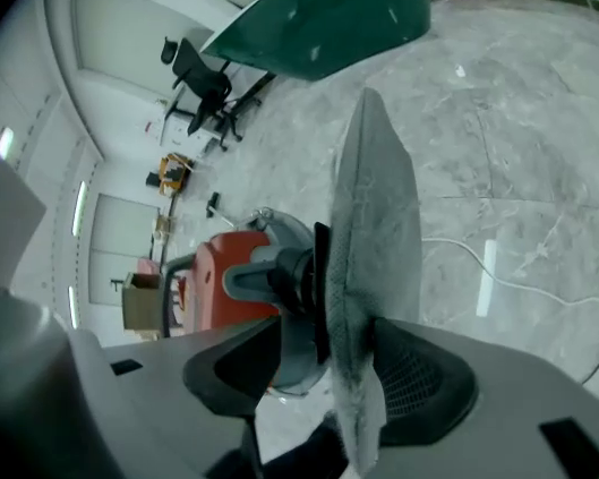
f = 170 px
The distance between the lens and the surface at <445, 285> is 333 millimetres.
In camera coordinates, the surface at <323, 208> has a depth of 646 millimetres.
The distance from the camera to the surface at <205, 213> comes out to 1791 millimetres.
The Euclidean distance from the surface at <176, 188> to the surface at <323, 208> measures 3995 millimetres.
